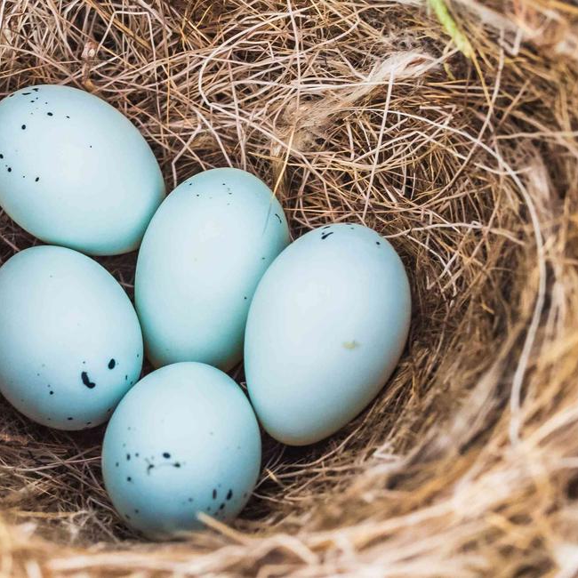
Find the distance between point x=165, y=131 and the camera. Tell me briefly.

Around 10.4 centimetres.

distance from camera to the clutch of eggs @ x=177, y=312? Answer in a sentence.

The clutch of eggs @ x=177, y=312 sits about 9.4 centimetres away.

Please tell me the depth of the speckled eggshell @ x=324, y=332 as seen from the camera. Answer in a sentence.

It's roughly 8.6 centimetres from the lens.

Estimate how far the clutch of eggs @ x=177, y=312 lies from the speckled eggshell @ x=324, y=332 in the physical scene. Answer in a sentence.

The distance is about 1.5 centimetres.

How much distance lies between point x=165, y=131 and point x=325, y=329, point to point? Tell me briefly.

Looks like 2.9 centimetres.

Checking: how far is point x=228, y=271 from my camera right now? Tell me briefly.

Around 9.3 centimetres.

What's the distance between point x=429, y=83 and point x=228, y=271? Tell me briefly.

About 2.4 centimetres apart.

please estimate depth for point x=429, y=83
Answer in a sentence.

Point x=429, y=83 sits about 9.2 centimetres away.

